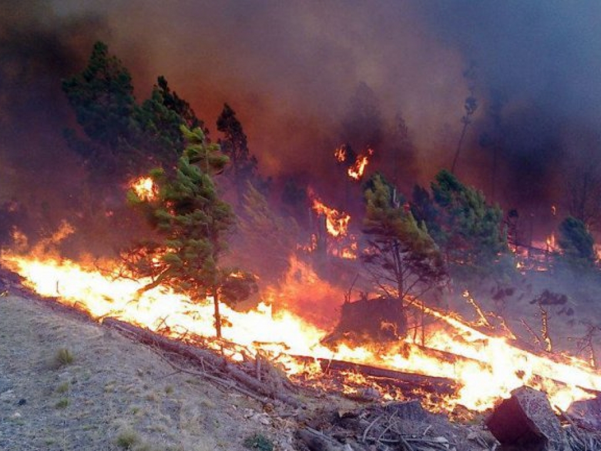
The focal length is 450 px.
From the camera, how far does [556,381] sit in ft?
66.4

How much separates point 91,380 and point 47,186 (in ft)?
145

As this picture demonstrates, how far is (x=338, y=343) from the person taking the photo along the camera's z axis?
24.6 metres

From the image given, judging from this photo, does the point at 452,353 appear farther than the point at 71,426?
Yes

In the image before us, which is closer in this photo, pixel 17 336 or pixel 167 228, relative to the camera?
pixel 17 336

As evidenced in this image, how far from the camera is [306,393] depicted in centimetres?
1473

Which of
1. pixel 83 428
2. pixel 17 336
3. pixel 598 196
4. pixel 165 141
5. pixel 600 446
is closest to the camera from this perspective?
pixel 83 428

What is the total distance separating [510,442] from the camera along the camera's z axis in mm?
11217

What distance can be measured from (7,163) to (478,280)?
50791mm

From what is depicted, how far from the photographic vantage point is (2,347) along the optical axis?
43.3ft

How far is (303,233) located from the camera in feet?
155

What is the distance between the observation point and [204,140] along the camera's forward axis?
20511mm

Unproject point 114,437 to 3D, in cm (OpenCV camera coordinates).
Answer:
(-366, 418, 863)

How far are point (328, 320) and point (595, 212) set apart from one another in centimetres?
4414

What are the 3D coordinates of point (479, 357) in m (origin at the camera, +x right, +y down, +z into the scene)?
(9.44, 6.98, 24.60)

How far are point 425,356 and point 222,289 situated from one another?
10.8 m

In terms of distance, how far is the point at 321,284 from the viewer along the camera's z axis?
39.4 metres

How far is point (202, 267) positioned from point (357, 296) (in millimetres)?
22134

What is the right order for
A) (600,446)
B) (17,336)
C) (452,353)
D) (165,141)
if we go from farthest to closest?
(165,141) > (452,353) > (17,336) > (600,446)

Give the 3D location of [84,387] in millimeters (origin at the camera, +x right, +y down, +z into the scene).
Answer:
(-5308, 3980, 10686)

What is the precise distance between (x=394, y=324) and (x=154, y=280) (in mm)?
12990

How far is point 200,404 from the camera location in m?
11.2

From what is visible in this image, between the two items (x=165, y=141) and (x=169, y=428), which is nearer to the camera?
(x=169, y=428)
